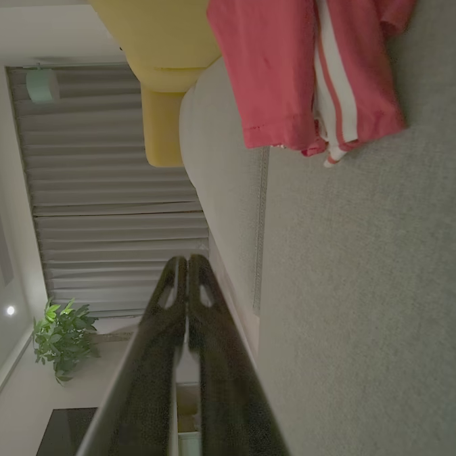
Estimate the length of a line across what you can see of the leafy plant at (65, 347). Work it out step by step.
Actual span ≈ 70.4 cm
Opposite edges: (62, 309), (69, 379)
Span in pixels = √((69 − 62)² + (379 − 309)²) = 70 px
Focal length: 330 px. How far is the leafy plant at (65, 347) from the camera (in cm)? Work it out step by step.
Distance = focal length × actual span / span in pixels = 330 × 70.4 / 70 = 331.9 cm
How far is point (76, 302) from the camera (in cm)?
416.0
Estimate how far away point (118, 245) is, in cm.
397.6
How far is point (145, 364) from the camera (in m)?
0.07
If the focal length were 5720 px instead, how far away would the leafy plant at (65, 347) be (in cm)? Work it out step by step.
Distance = focal length × actual span / span in pixels = 5720 × 70.4 / 70 = 5752.7 cm
